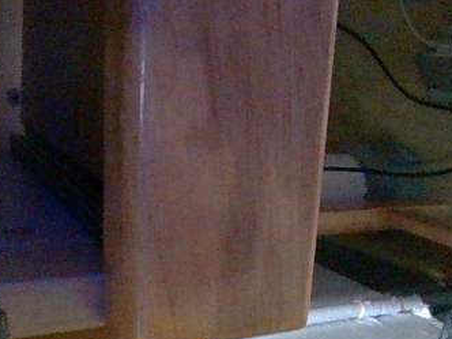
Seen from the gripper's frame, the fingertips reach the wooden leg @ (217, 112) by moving 0 cm to the left, 3 cm up and 3 cm forward.
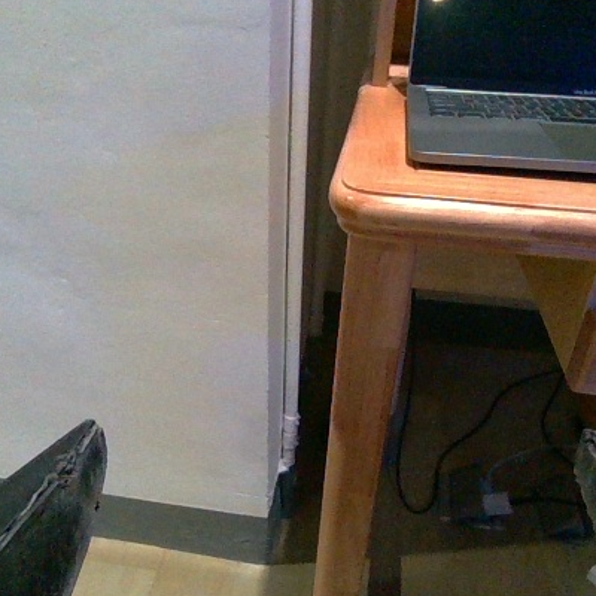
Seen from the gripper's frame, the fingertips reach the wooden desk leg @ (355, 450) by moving 4 cm to the right, 22 cm down and 24 cm forward.
